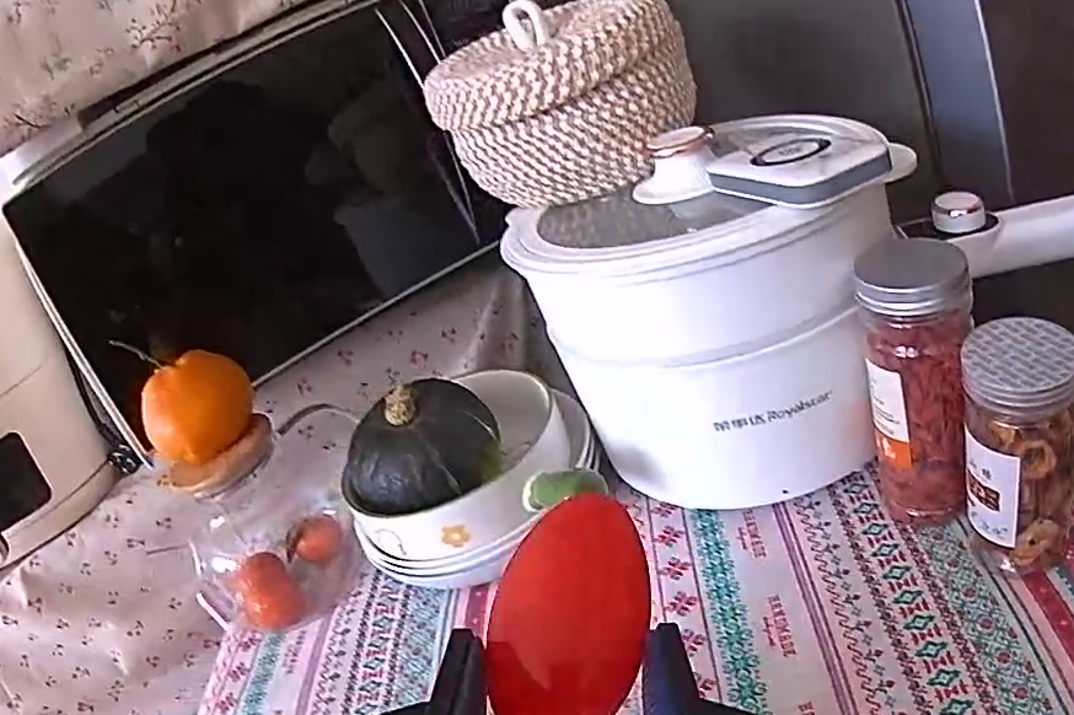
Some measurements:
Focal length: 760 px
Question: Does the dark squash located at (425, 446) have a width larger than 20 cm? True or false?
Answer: false

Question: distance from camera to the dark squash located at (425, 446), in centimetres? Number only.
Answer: 44.9

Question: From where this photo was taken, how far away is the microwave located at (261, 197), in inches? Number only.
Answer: 20.9

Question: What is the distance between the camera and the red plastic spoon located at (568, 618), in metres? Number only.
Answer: 0.123

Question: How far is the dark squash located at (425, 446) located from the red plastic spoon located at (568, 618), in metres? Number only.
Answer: 0.339

